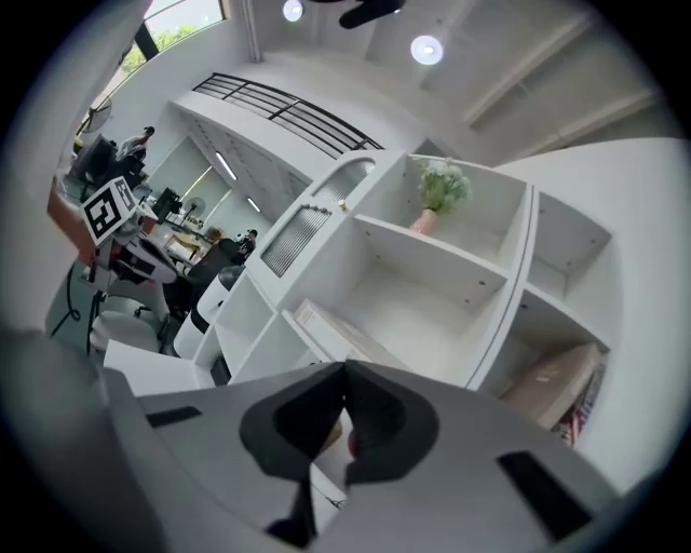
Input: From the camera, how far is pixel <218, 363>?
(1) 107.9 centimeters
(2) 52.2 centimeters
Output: 2
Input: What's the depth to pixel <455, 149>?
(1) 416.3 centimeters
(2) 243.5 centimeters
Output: 2
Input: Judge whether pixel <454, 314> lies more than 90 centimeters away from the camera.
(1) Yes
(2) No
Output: 2
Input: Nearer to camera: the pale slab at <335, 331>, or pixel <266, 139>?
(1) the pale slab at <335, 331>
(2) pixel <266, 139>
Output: 1
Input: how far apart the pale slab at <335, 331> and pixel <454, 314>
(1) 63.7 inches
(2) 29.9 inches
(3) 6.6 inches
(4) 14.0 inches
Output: 4
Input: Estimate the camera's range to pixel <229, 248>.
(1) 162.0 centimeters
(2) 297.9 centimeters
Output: 1
